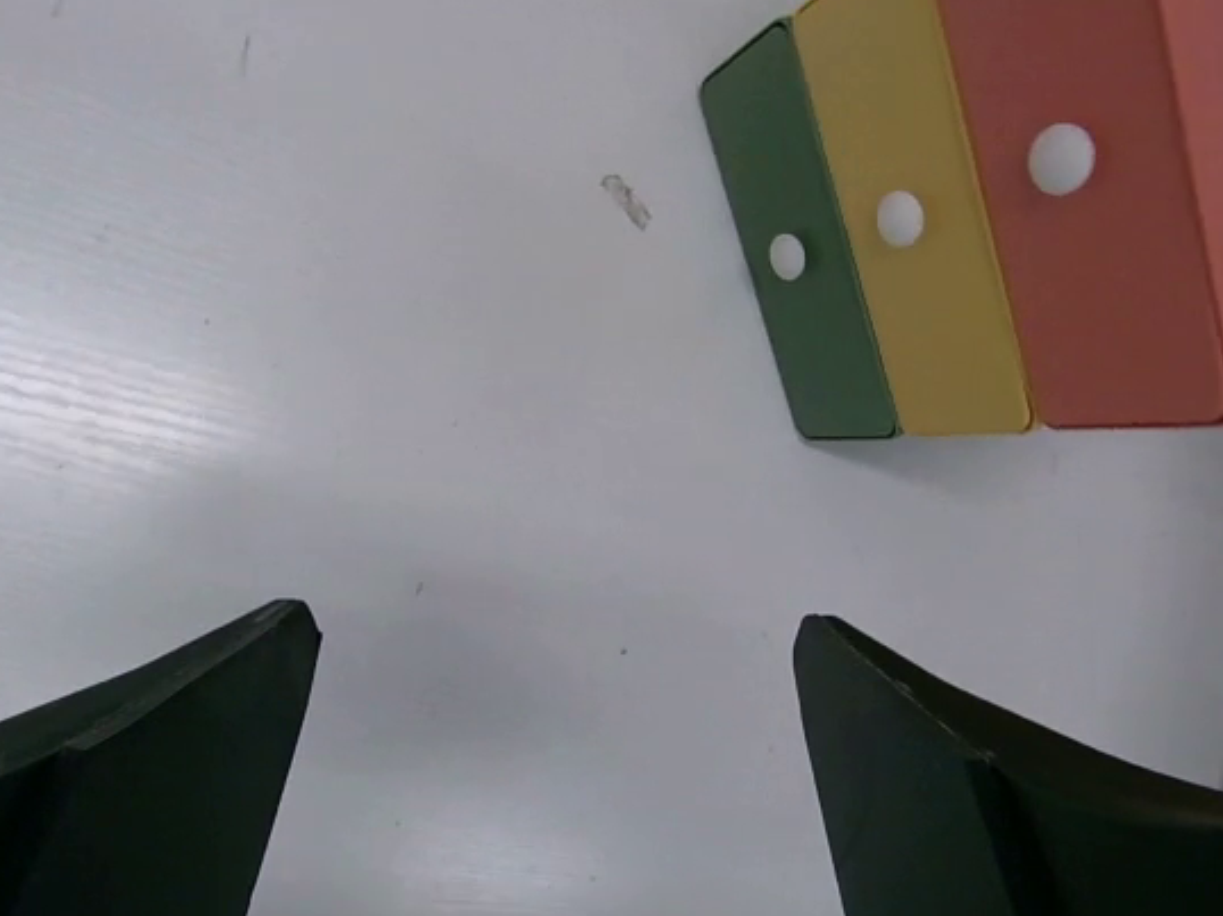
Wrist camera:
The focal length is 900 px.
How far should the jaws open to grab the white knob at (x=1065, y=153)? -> about 0.020 meters
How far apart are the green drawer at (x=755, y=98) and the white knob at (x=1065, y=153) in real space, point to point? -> about 0.156 meters
